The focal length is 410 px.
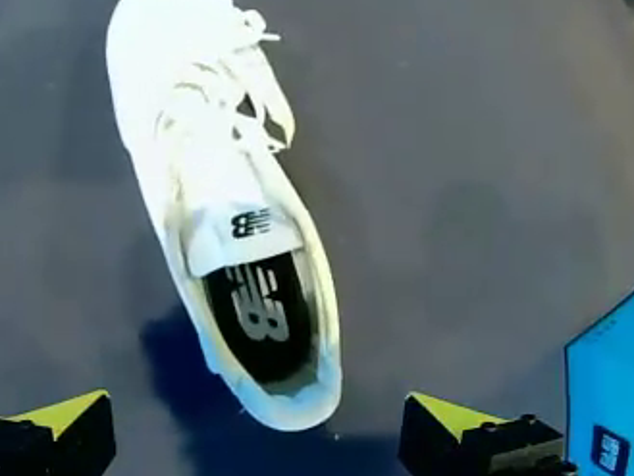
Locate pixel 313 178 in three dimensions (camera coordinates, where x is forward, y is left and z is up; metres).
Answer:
(0.288, 0.002, 0.043)

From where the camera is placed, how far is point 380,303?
301 mm

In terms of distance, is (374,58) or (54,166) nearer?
(54,166)

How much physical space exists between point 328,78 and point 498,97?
0.156m

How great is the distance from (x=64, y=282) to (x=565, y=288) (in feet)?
1.430

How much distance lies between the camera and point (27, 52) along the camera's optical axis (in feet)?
0.784

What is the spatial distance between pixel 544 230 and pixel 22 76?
464mm

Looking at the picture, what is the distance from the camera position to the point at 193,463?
0.273 metres

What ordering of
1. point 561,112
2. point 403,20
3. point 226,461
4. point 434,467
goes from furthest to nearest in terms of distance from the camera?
point 561,112, point 403,20, point 226,461, point 434,467

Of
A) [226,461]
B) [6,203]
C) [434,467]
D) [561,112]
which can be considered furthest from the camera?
[561,112]

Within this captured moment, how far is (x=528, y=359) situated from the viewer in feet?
1.097

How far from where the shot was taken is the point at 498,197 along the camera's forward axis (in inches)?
12.66

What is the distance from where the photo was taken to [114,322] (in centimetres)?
26.0

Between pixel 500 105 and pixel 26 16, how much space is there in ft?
1.358

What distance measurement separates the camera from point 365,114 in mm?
296

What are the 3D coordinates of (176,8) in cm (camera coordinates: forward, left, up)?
(20.3, 7.8, 13.8)

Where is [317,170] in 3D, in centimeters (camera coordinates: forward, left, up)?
(28.9, -0.1, 4.8)

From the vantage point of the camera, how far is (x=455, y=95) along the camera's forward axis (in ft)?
1.024

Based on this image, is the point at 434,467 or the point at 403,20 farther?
the point at 403,20

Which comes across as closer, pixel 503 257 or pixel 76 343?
pixel 76 343

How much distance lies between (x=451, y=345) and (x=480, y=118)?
19.0 cm

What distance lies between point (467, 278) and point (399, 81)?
16.5 cm

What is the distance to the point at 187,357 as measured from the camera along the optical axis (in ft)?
0.890
